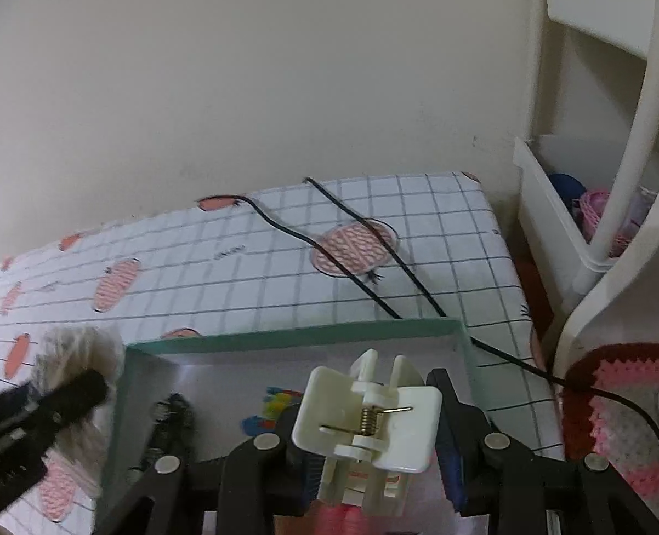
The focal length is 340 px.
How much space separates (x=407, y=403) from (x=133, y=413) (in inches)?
8.20

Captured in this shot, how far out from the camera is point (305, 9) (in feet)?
0.888

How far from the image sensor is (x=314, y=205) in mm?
320

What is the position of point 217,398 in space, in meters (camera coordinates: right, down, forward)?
(-0.075, 0.083, 0.199)

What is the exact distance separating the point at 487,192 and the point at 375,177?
17.8 centimetres

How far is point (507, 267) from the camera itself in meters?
0.229

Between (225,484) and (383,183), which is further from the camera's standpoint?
(383,183)

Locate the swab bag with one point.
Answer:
[73, 352]

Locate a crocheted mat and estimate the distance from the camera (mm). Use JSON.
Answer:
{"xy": [626, 440], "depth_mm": 126}

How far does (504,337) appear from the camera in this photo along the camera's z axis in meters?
0.192

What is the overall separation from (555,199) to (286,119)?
30.1 cm

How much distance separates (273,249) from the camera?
290mm

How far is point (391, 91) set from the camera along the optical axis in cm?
33.2

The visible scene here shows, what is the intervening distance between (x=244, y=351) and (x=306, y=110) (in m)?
0.279

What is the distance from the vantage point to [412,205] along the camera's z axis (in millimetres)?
294

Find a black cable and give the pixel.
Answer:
(402, 265)

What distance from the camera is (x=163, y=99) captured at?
34.8cm

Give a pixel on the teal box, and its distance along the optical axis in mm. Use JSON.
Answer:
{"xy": [295, 339], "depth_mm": 195}

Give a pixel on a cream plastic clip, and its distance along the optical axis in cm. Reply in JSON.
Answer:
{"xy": [369, 430], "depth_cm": 8.1}

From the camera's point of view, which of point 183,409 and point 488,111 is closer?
point 183,409

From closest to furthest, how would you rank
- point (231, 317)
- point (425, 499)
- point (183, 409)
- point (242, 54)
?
1. point (425, 499)
2. point (183, 409)
3. point (231, 317)
4. point (242, 54)

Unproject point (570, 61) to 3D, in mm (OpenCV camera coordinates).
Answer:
(263, -249, 260)
